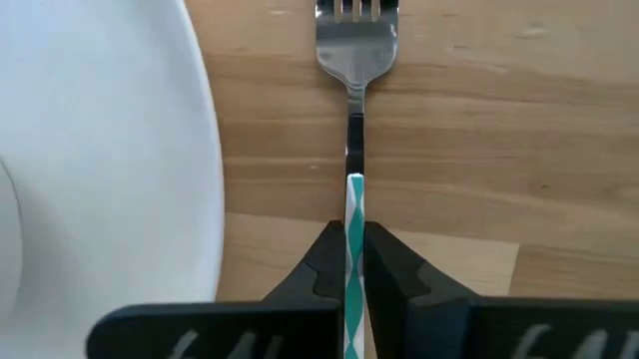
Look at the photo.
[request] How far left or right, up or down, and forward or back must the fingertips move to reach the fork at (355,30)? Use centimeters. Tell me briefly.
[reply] Go 0.2 centimetres left, 6.3 centimetres up and 0.8 centimetres forward.
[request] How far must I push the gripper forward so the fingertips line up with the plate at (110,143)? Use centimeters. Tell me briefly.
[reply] About 1.8 centimetres.
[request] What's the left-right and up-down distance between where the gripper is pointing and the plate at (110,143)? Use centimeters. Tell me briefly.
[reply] Roughly 8.8 centimetres left and 2.8 centimetres up.
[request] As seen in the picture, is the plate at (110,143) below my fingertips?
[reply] No.
